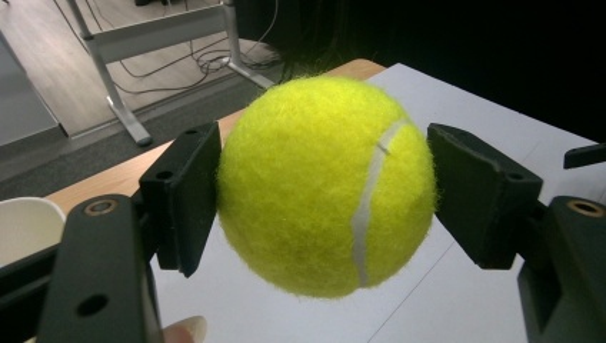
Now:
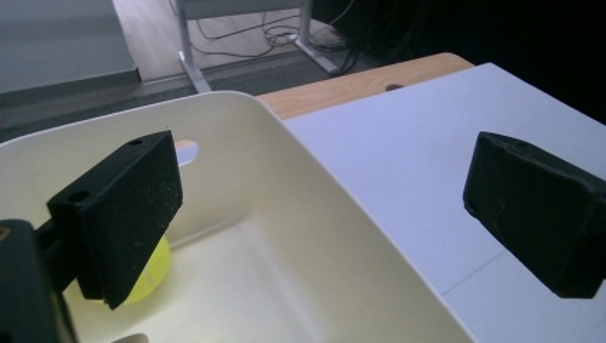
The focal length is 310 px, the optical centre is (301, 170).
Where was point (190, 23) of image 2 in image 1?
[112, 66]
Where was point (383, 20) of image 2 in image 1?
[310, 29]
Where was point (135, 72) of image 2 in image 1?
[58, 128]
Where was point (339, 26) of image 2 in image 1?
[269, 41]
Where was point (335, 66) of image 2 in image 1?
[272, 82]
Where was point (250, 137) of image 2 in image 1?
hidden
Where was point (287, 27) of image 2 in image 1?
[220, 51]
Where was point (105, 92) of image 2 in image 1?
[27, 156]
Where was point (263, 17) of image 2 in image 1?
[191, 46]
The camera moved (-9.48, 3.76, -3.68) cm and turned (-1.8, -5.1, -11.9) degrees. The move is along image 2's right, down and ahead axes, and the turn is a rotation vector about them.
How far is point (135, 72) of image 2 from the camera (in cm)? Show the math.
Same point in image 1: (58, 128)
Lens distortion: small
With the camera's turn undone = (58, 128) rotated by (1.8, 5.1, 11.9) degrees = (112, 77)
Shift in x = 112 - 135 = -23 px
Pixels from centre = 112 - 301 = -189 px
Depth = (focal length * move right - pixels from centre * move ahead) / shift = (310 * (-9.48) - (-189) * (-3.68)) / (-23) = (-2938.8 - 695.52) / (-23) = -3634.32 / (-23) = 158.0 cm
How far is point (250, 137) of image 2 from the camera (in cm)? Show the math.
Same point in image 1: hidden, so can't triangulate
Estimated depth ≈ 25.5 cm
